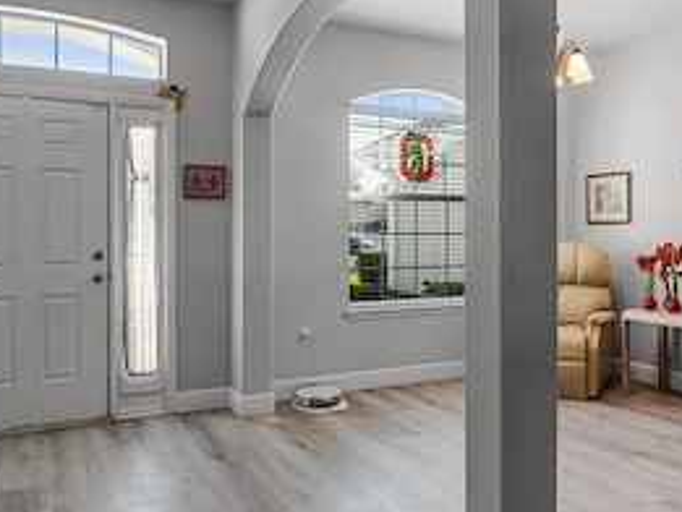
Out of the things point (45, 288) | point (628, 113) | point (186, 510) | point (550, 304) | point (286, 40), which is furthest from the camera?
point (628, 113)

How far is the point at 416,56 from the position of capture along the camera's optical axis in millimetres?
5855

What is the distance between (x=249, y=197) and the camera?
16.0 feet

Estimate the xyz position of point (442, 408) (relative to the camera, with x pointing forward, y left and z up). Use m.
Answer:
(4.97, -0.73, -1.05)

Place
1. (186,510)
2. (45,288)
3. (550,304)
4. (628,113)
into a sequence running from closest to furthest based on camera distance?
(550,304)
(186,510)
(45,288)
(628,113)

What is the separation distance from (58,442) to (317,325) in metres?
1.91

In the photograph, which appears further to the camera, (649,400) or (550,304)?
(649,400)

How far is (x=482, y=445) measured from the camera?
7.21 feet

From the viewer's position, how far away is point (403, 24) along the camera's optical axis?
5501mm

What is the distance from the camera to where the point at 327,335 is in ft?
18.3

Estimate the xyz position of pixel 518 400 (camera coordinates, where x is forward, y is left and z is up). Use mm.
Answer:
(2122, -541, -432)

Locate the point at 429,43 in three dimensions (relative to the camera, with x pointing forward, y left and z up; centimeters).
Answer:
(592, -77, 178)

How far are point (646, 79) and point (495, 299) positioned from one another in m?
4.30

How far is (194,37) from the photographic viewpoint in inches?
199

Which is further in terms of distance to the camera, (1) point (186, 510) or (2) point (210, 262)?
(2) point (210, 262)

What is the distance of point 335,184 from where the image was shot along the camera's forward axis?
5594 mm

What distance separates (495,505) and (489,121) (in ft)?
3.77

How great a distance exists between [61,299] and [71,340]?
0.27 metres

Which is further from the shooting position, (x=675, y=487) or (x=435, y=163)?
(x=435, y=163)

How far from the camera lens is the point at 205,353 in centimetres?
515

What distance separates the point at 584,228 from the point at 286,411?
3.12m

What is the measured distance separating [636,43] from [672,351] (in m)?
2.52

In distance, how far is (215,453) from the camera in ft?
13.6
